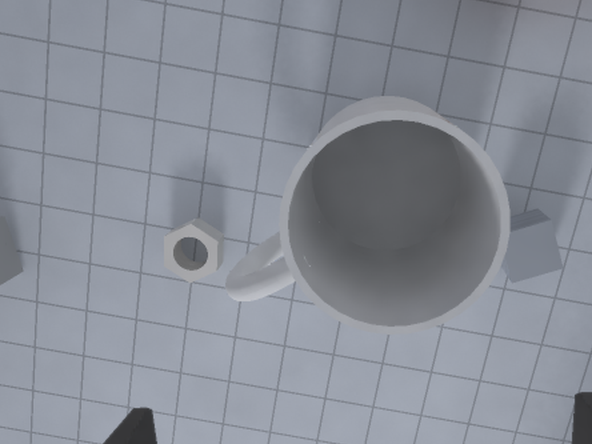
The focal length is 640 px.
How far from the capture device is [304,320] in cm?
32.4

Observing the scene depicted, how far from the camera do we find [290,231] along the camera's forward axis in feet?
0.71

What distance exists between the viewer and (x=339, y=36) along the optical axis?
29.0 centimetres

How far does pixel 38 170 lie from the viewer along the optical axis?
0.32m

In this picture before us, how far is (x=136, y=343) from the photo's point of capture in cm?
33.7

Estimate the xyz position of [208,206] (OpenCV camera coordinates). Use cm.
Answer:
(-4.2, -0.8, 31.5)

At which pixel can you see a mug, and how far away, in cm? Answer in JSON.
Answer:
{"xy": [386, 222], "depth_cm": 30.3}

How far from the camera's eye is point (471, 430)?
32.9 cm

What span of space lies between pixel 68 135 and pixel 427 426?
23.3 centimetres

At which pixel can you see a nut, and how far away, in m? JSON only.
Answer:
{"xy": [183, 262], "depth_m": 0.316}

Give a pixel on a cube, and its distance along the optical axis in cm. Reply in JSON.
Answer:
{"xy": [531, 247], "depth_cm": 27.8}

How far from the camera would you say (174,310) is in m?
0.33

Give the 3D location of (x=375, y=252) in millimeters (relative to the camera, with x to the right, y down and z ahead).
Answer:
(38, 15, 301)

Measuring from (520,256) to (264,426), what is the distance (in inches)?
6.41

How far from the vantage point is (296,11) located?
0.949 ft
